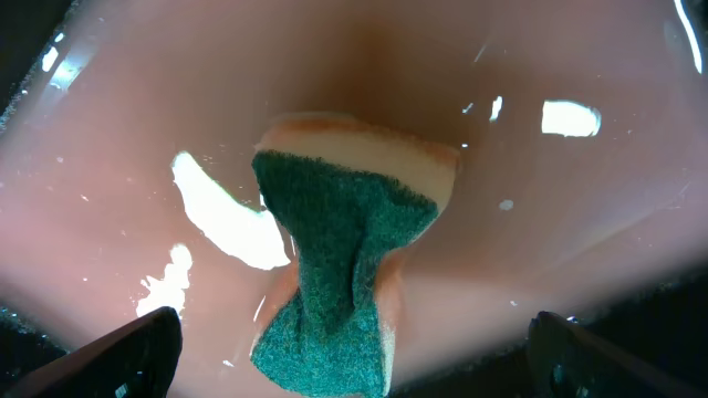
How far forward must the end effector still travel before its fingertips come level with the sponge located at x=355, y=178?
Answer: 0.6 cm
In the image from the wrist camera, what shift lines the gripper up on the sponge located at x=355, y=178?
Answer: Right 0.1 cm and up 4.0 cm
